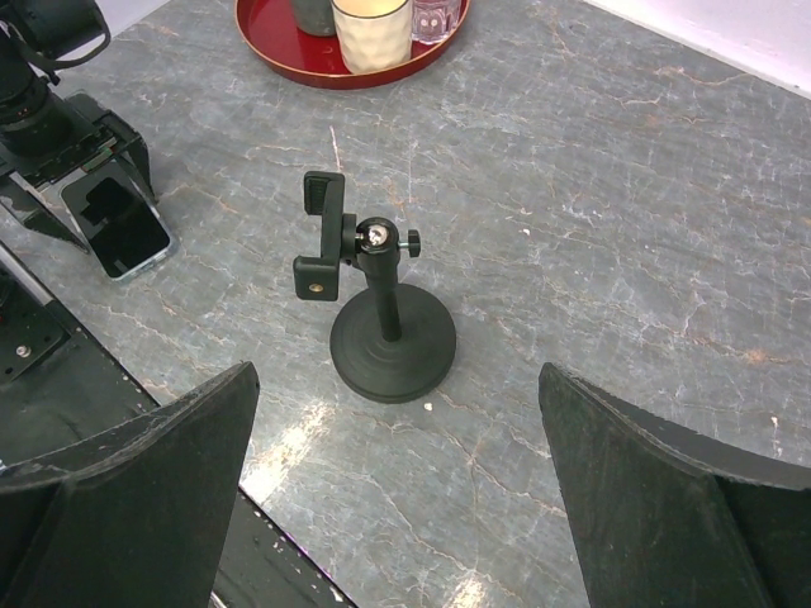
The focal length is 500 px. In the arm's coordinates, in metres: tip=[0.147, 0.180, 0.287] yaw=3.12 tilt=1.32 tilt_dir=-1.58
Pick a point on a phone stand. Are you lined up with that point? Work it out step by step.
Phone stand: pixel (393, 341)
Where the gripper would land if lowered straight down: (418, 483)
Gap right in the picture ~ -0.019 m
Gap up in the picture ~ 0.116 m
Picture right, in the arm's axes = (cos(yaw), sin(yaw)) = (cos(3.12), sin(3.12)) = (-1.000, 0.022)
Picture up, in the arm's axes = (-sin(yaw), cos(yaw)) = (-0.022, -1.000)
Move = gap right * picture right + gap up * picture up = -0.019 * (-1.000, 0.022) + 0.116 * (-0.022, -1.000) = (0.016, -0.116) m
Goal = tip + move = (0.147, 0.180) + (0.016, -0.116) = (0.163, 0.064) m
Distance to move = sqrt(0.016**2 + (-0.116)**2) = 0.117 m
Lined up (within 0.02 m)? 0.117 >= 0.02, so no
